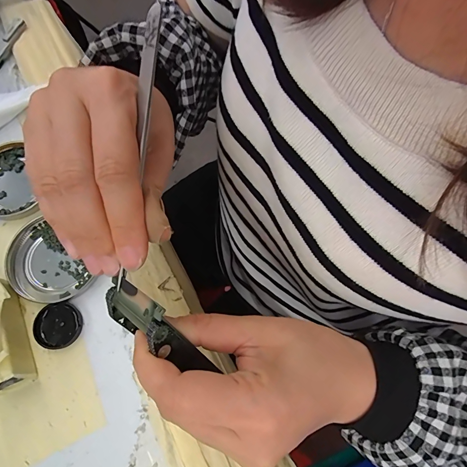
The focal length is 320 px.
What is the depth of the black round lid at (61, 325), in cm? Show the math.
Edges: (32, 325), (82, 325)
True span ≈ 3.9 cm
Apparent span = 82 - 32 = 50 px
Distance = focal length × true span / apparent span = 320 × 3.9 / 50 = 25.0 cm
